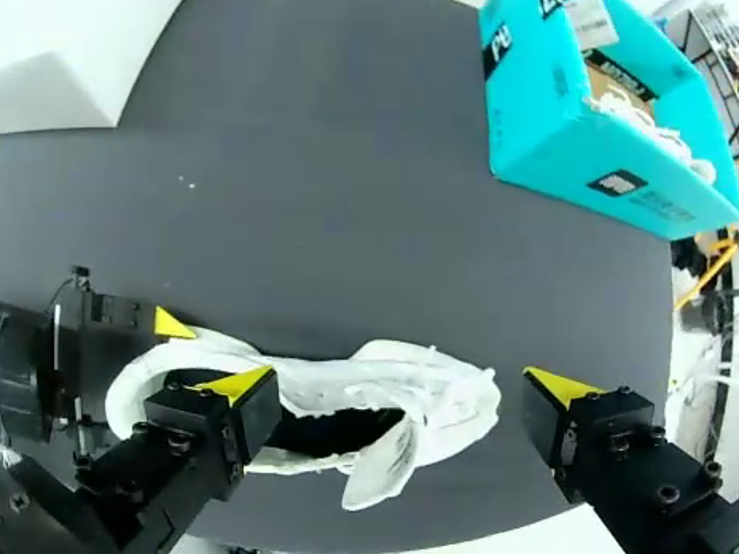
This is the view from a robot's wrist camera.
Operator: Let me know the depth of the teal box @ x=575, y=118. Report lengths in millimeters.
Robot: The camera is 200 mm from the teal box @ x=575, y=118.
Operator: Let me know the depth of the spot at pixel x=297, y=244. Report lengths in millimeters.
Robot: That's 285 mm.
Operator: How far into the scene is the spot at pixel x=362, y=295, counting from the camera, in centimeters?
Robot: The camera is 29.1 cm from the spot at pixel x=362, y=295.
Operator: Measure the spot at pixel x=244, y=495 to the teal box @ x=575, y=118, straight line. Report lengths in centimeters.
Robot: They're about 42.8 cm apart.
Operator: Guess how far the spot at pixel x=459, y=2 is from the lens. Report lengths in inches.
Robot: Close to 14.1 in.
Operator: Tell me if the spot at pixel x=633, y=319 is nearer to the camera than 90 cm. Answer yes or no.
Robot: yes
